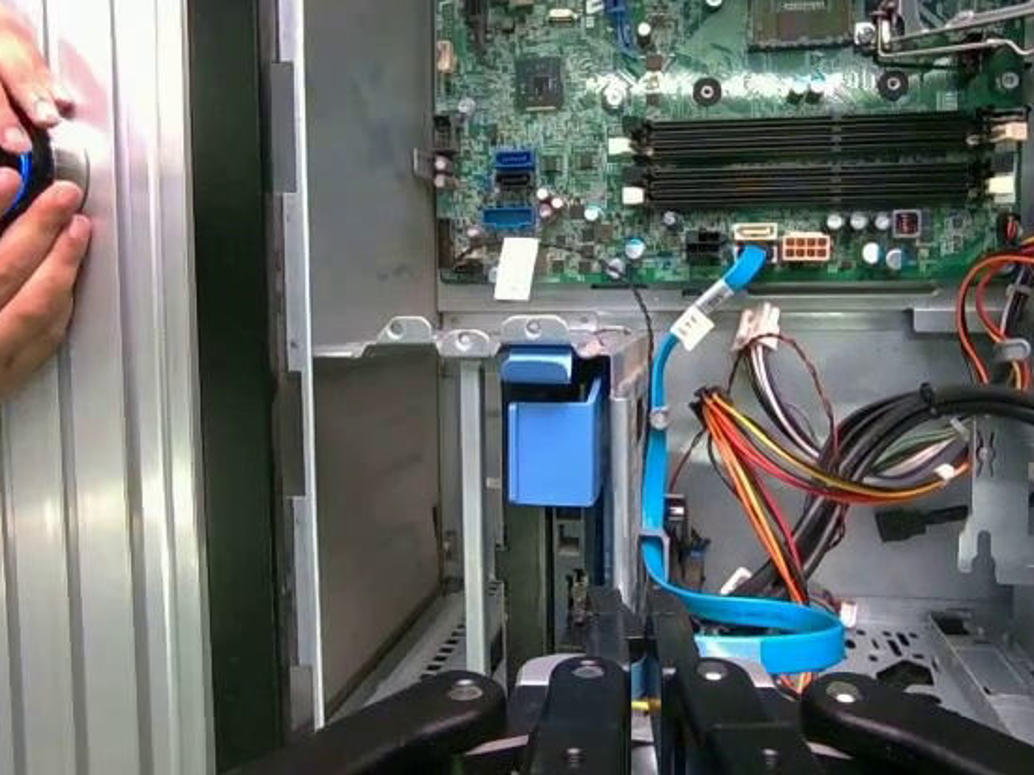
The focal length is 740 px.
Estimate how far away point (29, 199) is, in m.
0.362
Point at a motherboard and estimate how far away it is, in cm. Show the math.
Location: (680, 83)
Edges: (437, 82), (1023, 82)
Size in pixels = 1023 - 437 = 586 px
Physical size ≈ 24.7 cm
Depth = focal length · physical size / size in pixels = 740 · 24.7 / 586 = 31.2 cm
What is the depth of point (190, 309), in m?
0.380
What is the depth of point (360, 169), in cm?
27.1
